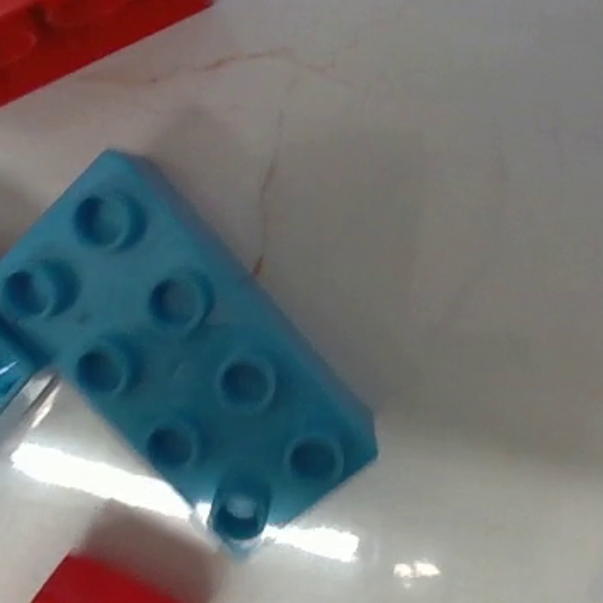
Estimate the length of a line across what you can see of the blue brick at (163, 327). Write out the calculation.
True size ≈ 6.2 cm
Edges: (48, 209), (327, 494)
Size in pixels = √((327 - 48)² + (494 - 209)²) = 399 px
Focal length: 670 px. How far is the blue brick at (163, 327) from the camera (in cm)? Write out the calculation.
Distance from the camera = focal length · true size / size in pixels = 670 · 6.2 / 399 = 10.4 cm
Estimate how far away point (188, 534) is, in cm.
13.6
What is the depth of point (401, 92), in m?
0.109
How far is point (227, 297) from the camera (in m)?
0.102
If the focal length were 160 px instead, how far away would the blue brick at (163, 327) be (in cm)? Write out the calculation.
Distance from the camera = focal length · true size / size in pixels = 160 · 6.2 / 399 = 2.5 cm
